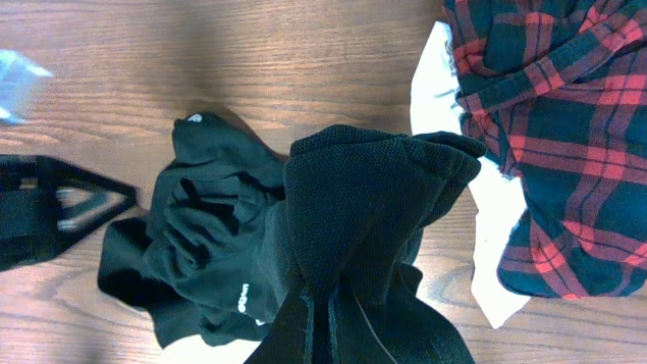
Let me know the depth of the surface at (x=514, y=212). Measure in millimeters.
349 millimeters
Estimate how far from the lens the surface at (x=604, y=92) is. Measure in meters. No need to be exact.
0.31 meters
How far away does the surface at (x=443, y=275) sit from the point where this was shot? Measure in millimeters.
396 millimeters
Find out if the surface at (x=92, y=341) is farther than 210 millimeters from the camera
Yes
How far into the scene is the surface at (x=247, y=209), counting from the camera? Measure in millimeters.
394 millimeters
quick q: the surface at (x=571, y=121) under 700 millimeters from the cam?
Yes
